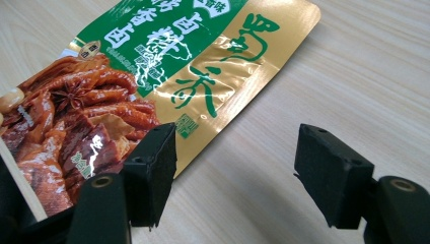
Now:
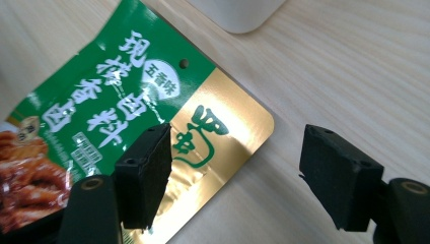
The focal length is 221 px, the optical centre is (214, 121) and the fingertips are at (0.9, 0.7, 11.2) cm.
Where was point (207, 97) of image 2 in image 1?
[256, 5]
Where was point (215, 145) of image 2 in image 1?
[268, 40]
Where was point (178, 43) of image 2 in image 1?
out of view
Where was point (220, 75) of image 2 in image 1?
out of view
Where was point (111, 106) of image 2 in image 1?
[167, 25]
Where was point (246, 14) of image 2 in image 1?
out of view
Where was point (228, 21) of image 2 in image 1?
out of view
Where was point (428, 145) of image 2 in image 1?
out of view
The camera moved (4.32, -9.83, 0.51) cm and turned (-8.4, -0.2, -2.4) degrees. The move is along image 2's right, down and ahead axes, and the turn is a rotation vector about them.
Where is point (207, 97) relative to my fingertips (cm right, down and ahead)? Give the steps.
In image 1: (256, 5)
Lens distortion: small
Without the rotation = (256, 5) rotated by (8.4, 0.2, 2.4) degrees = (267, -38)
Parallax in y = -38 − 97 = -135 px
Pixels from centre = -38 − 121 = -159 px
Depth = (focal length × move down − pixels from centre × move ahead) ÷ parallax = (221 × (-9.83) − (-159) × 0.51) ÷ (-135) = (-2172.43 − (-81.09)) ÷ (-135) = -2091.34 ÷ (-135) = 15.5 cm
Right of the camera = (x − centre x) × depth ÷ focal length = (207 − 214) × 15.5 ÷ 221 = -0.5 cm
Down from the camera = (y − centre y) × depth ÷ focal length = (97 − 121) × 15.5 ÷ 221 = -1.7 cm
From the fingertips = (right, down, depth) − fingertips = (-0.5, -1.7, 15.5) − (0.9, 0.7, 11.2) = (-1.4, -2.4, 4.3) cm
Would closing now pinch that exact spot? no
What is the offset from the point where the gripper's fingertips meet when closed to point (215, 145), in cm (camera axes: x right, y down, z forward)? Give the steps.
In image 1: (268, 40)
Lens distortion: small
Without the rotation = (268, 40) rotated by (8.4, 0.2, 2.4) degrees = (277, 3)
Parallax in y = 3 − 145 = -142 px
Pixels from centre = 3 − 121 = -118 px
Depth = (focal length × move down − pixels from centre × move ahead) ÷ parallax = (221 × (-9.83) − (-118) × 0.51) ÷ (-142) = (-2172.43 − (-60.18)) ÷ (-142) = -2112.25 ÷ (-142) = 14.9 cm
Right of the camera = (x − centre x) × depth ÷ focal length = (215 − 214) × 14.9 ÷ 221 = 0.1 cm
Down from the camera = (y − centre y) × depth ÷ focal length = (145 − 121) × 14.9 ÷ 221 = 1.6 cm
From the fingertips = (right, down, depth) − fingertips = (0.1, 1.6, 14.9) − (0.9, 0.7, 11.2) = (-0.8, 0.9, 3.7) cm
Would closing now pinch that exact spot? no
